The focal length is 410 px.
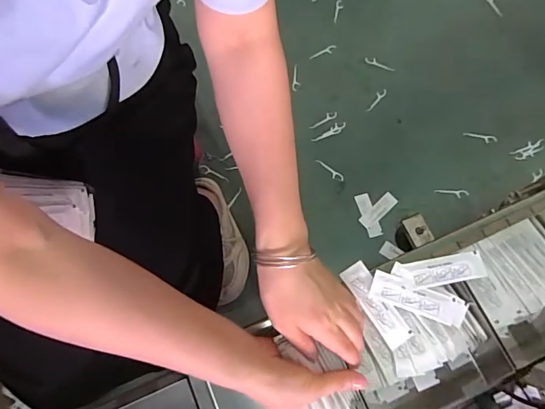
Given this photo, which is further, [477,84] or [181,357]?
[477,84]

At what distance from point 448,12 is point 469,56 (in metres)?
0.146

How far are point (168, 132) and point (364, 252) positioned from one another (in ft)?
1.669

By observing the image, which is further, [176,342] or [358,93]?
[358,93]

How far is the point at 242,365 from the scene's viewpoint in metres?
0.350

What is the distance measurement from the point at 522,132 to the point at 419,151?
0.247 metres

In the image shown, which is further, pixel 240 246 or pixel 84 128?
pixel 240 246

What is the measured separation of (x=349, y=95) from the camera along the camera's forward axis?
3.179 feet

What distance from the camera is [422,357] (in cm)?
42.7

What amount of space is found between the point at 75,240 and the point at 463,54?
1.004 meters

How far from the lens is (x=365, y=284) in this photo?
1.460 ft

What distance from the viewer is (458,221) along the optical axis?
2.840ft

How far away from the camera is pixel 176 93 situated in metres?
0.504

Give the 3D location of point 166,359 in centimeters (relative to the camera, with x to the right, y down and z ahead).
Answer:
(-8.2, 11.9, 31.9)

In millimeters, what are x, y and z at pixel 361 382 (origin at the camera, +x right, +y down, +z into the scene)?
(87, 174, 405)

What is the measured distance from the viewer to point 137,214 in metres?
0.462

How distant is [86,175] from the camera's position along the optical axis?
46.8 centimetres

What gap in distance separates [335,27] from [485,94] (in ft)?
1.289

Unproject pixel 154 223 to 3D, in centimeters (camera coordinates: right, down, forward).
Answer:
(-13.5, 2.2, 47.0)

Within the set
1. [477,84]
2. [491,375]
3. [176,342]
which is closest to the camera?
[176,342]

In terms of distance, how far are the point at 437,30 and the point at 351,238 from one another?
23.35 inches

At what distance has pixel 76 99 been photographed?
0.418 meters

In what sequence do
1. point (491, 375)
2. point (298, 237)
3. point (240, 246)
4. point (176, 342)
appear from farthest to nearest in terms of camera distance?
point (240, 246), point (491, 375), point (298, 237), point (176, 342)
